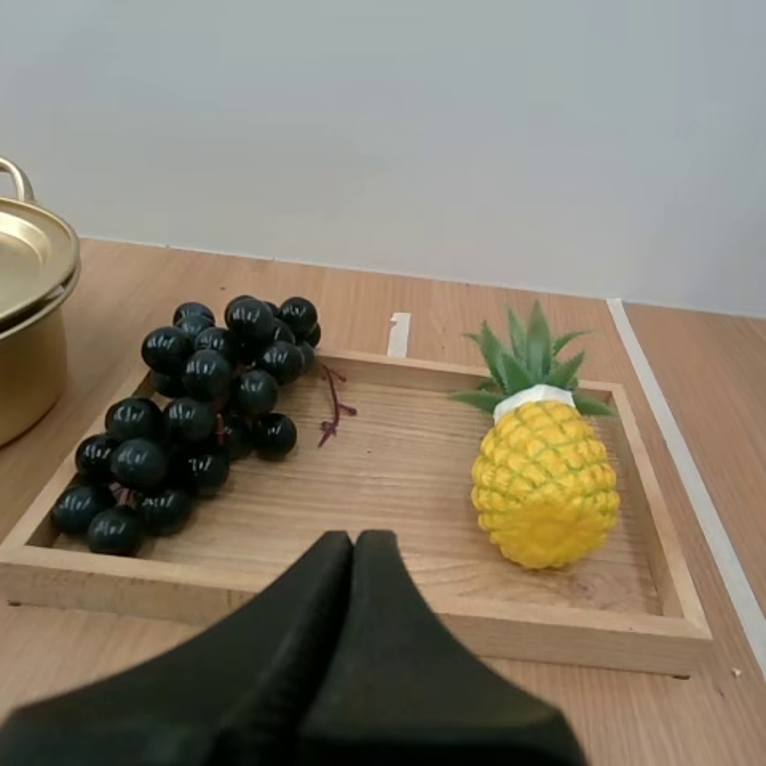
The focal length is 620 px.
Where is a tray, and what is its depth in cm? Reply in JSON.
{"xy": [412, 495], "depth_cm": 28.8}
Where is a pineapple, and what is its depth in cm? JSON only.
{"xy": [543, 479], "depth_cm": 22.8}
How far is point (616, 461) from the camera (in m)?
0.322
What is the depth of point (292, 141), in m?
0.432
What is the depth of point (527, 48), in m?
0.391
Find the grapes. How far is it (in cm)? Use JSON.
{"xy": [195, 423], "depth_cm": 25.1}
